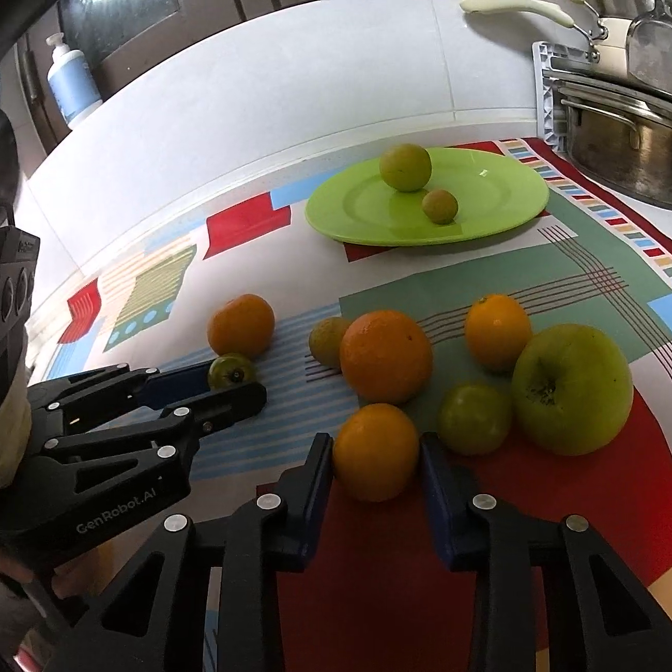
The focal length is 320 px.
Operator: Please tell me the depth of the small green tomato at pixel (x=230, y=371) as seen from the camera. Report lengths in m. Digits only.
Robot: 0.148
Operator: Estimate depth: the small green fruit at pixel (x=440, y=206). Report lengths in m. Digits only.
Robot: 0.213
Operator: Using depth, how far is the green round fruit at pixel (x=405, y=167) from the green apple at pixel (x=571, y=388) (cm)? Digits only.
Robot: 23.9
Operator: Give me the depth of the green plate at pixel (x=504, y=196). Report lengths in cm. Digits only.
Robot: 23.3
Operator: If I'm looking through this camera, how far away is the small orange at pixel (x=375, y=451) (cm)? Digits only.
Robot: 10.1
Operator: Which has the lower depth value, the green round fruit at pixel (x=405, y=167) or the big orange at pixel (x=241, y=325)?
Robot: big orange
